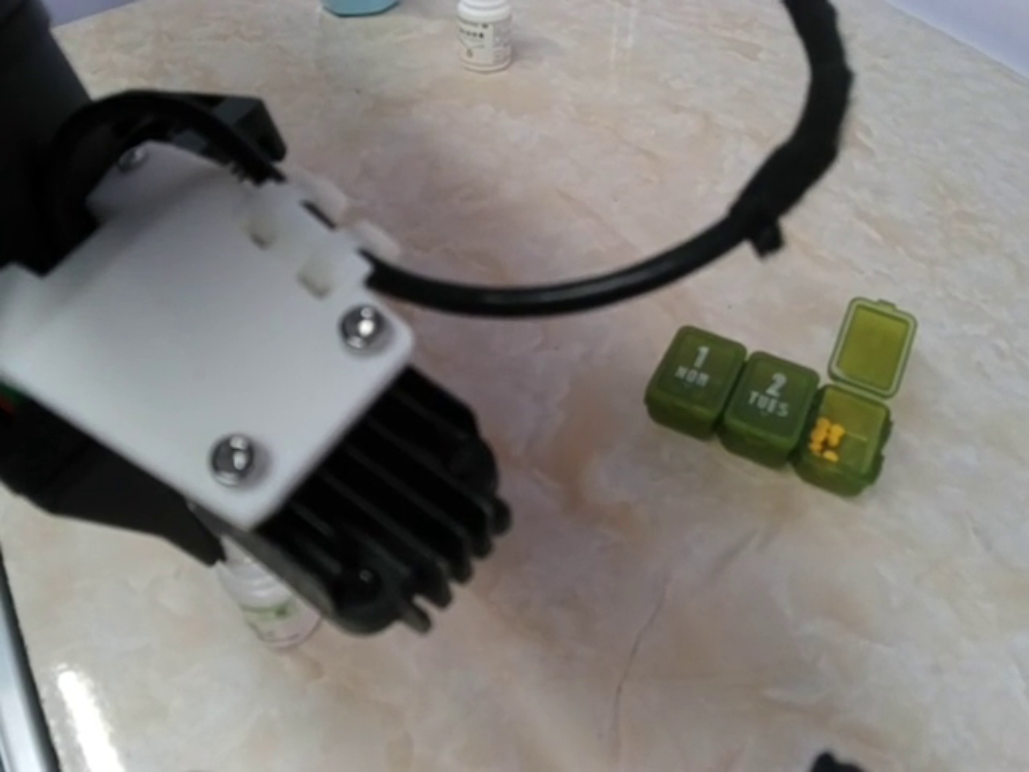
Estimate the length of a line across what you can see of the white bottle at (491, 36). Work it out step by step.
True span: about 3.2 cm
Edges: (459, 36), (510, 36)
Apparent span = 510 - 459 = 51 px
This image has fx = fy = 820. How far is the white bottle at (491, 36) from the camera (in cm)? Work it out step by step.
Depth = focal length * true span / apparent span = 820 * 3.2 / 51 = 51.5 cm
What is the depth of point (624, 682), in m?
0.247
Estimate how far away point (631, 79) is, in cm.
49.9
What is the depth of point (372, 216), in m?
0.400
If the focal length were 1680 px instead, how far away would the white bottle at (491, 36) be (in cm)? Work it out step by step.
Depth = focal length * true span / apparent span = 1680 * 3.2 / 51 = 105.4 cm
